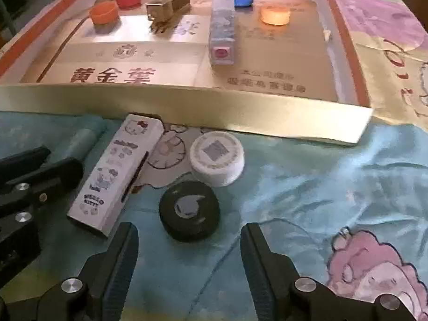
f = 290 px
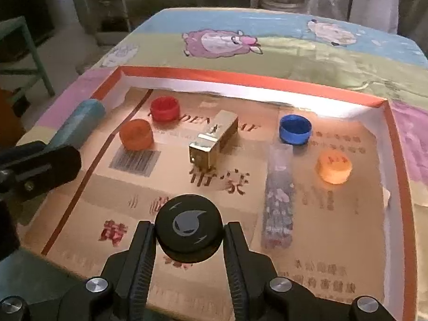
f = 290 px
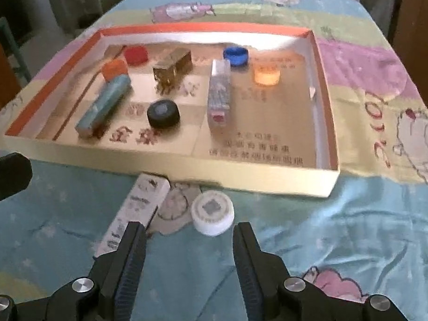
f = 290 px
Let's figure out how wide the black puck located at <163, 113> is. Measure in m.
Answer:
Looks like 0.029 m.
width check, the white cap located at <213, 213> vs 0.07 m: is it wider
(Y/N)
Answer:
N
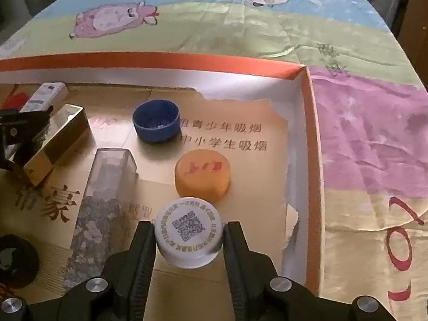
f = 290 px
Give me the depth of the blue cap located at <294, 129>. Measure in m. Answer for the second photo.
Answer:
It's roughly 0.247 m from the lens.
